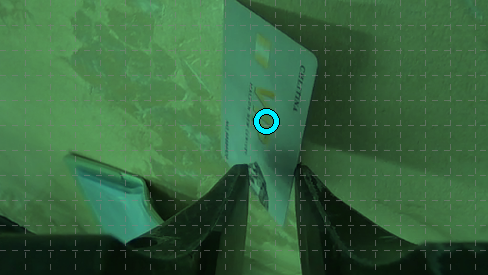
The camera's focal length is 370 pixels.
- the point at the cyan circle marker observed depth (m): 0.147
